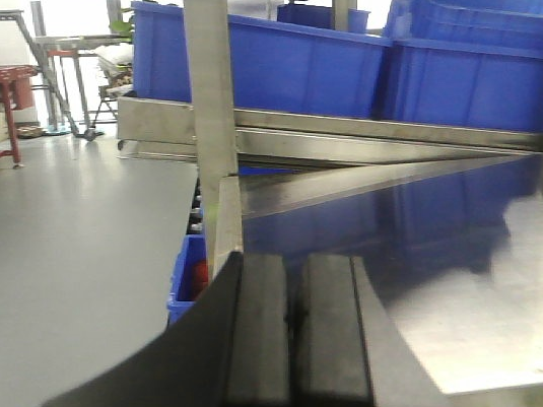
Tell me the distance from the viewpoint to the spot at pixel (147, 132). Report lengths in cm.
approx. 79.2 cm
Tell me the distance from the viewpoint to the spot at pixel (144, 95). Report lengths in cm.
approx. 85.5 cm
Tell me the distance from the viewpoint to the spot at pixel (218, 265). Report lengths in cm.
approx. 50.9 cm
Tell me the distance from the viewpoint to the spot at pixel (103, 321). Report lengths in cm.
approx. 165.6 cm
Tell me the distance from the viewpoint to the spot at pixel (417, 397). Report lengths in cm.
approx. 7.2 cm
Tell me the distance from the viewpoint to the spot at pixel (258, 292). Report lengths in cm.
approx. 10.1 cm
